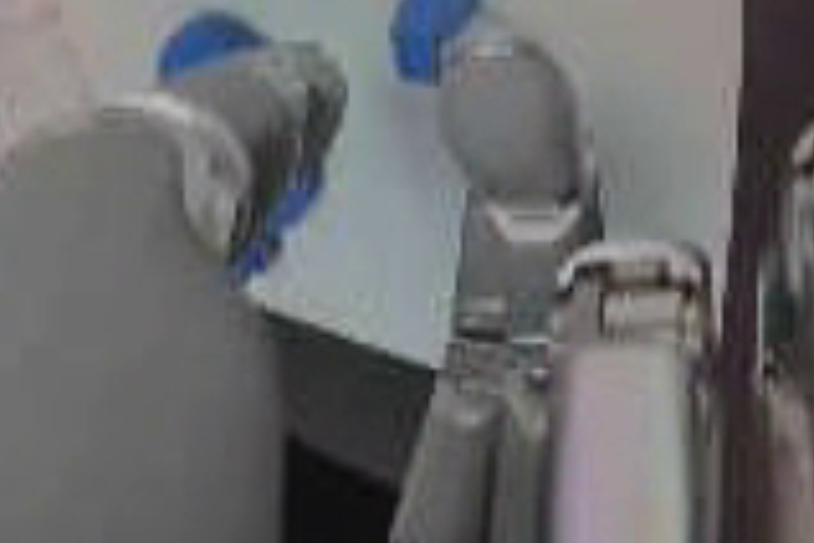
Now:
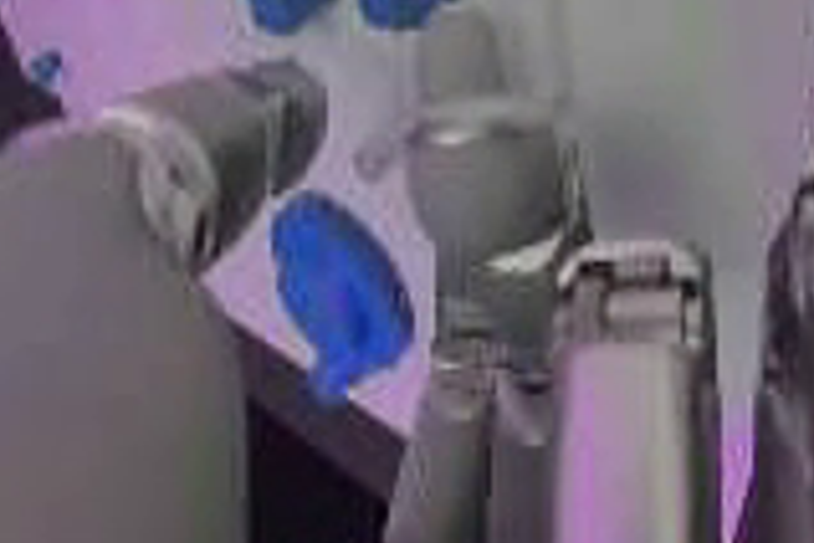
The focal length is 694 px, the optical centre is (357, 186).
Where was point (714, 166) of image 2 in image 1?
out of view
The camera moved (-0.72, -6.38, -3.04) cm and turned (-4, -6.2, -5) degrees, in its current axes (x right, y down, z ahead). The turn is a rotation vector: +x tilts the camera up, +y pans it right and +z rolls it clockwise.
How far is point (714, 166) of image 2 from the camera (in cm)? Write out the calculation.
Match in image 1: out of view, so can't triangulate
Estimated depth ≈ 12.6 cm
